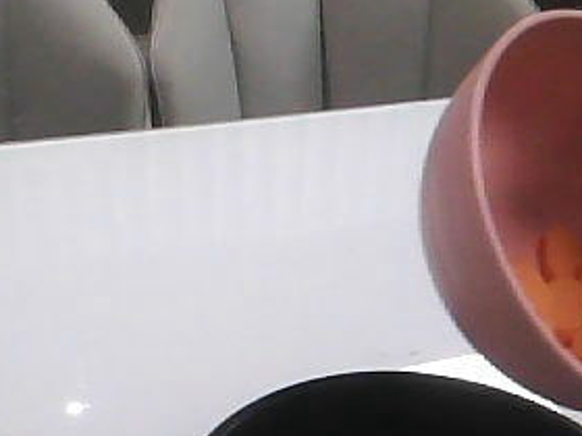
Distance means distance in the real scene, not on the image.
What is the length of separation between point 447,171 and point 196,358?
0.313 metres

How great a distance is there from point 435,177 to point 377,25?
95.8 centimetres

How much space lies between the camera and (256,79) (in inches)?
47.18

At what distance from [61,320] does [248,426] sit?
0.250 metres

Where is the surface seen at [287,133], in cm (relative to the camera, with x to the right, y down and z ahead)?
(-0.3, -7.3, 89.5)

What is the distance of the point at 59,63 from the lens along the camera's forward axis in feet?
3.484

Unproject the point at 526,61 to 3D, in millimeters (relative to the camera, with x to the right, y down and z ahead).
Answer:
(76, -51, 336)

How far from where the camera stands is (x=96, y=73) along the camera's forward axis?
1056 mm

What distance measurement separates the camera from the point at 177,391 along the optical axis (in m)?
0.552

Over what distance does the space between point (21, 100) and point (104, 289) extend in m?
0.495

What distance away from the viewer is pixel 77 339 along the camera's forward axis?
0.596m

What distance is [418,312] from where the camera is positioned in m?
0.636

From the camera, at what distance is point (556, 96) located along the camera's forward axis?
1.157 ft

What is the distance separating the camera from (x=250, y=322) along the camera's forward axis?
2.031ft

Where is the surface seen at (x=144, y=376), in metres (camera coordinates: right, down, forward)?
(-0.082, 0.089, 0.563)

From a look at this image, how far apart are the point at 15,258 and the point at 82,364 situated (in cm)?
13.9

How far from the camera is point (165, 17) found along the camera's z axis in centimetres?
109.9
